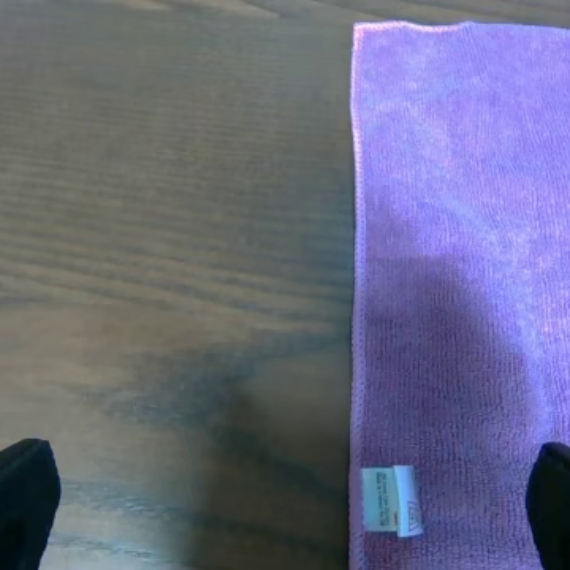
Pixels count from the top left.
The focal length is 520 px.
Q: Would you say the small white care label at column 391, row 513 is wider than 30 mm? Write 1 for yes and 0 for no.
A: 0
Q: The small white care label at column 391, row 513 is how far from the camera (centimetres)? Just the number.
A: 18.1
